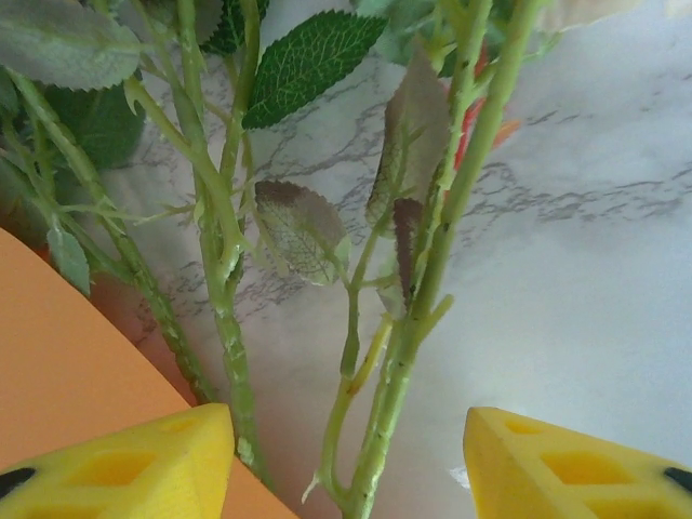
I'd like the distance from the camera to point <117, 253>. Use cm. Format: JSON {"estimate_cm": 13.1}
How far away from the viewer does point <302, 148> sit? Use cm. Format: JSON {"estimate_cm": 11.3}
dist point <401, 382> to point <687, 401>? Use cm. Format: JSON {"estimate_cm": 7.4}
Let me know the depth of point <123, 69>. Use cm. Format: JSON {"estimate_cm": 9.0}
Estimate the camera's range to point <636, 88>. Use cm. Format: JSON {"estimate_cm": 9.3}
how far point <302, 148> from point <265, 230>
Use cm. Format: JSON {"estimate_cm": 2.5}
please estimate depth for point <687, 401>
Use cm. Format: JSON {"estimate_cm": 10.4}
